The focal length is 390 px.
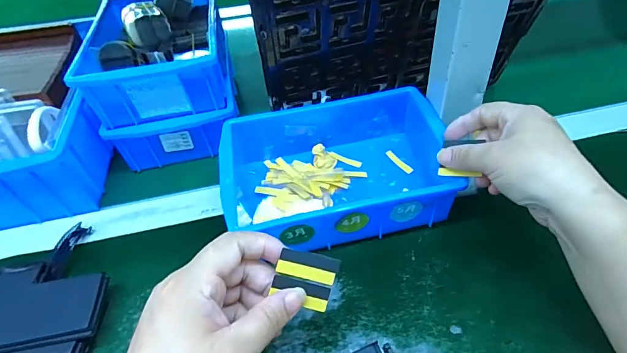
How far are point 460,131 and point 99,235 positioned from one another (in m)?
0.35

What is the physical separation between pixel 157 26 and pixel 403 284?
0.36m

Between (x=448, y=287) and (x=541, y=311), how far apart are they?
71mm

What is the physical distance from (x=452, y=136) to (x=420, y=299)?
0.453ft

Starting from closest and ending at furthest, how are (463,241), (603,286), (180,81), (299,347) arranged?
(603,286), (299,347), (463,241), (180,81)

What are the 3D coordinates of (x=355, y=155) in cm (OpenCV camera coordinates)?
(4.6, -2.3, 41.1)

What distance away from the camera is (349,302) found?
0.31 metres

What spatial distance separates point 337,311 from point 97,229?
247 mm

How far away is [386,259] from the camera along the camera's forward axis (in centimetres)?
33.7

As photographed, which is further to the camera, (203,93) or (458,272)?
(203,93)

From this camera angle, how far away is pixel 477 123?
0.999 ft

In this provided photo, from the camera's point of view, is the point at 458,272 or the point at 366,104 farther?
the point at 366,104

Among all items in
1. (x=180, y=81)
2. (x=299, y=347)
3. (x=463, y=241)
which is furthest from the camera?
(x=180, y=81)

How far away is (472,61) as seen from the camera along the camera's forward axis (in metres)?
0.31

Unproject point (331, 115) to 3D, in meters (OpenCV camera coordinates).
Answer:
(0.019, -0.064, 0.399)

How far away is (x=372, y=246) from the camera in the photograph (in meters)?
0.35

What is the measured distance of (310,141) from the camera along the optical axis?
418 mm

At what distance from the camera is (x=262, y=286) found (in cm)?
24.2

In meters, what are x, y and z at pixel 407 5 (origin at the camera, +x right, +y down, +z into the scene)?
(0.088, -0.159, 0.351)

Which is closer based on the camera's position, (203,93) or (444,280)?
(444,280)

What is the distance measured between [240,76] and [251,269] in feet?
1.30

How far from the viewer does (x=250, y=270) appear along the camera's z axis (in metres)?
0.24

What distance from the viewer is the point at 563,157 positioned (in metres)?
0.23
